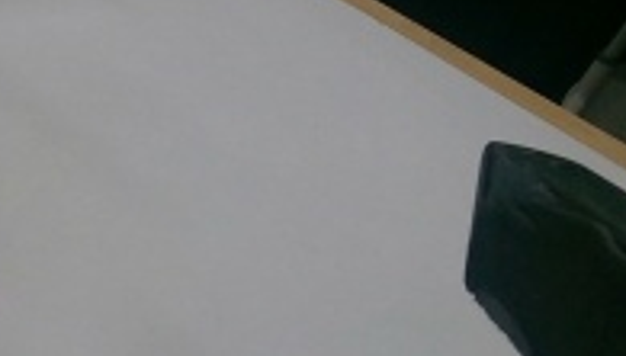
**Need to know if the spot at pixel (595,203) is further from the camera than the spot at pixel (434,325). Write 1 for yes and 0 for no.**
0

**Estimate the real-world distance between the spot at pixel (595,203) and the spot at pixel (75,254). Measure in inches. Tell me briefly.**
About 7.2 in apart.

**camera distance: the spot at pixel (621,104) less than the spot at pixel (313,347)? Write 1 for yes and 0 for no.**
0

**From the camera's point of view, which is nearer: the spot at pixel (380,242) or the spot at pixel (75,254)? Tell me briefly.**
The spot at pixel (75,254), it seems.

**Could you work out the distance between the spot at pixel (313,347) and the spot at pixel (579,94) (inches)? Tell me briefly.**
The distance is about 64.9 in.

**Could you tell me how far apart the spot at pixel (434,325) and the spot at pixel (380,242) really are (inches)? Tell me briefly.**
Straight line: 1.7 in.

